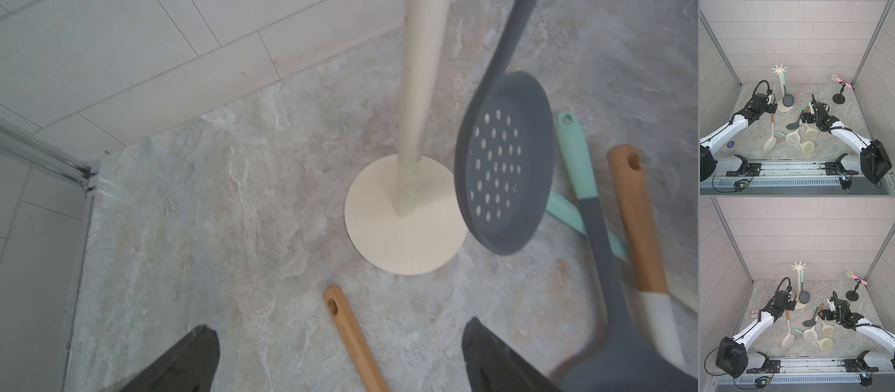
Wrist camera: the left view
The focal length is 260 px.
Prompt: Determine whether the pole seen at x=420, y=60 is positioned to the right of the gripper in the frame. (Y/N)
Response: Y.

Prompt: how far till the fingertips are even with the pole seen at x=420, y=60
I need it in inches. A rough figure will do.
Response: 3 inches.

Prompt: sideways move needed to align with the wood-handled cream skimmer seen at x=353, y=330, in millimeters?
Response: Right: 11 millimeters.

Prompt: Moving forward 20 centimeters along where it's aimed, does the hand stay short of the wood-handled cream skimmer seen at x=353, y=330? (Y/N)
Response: N.

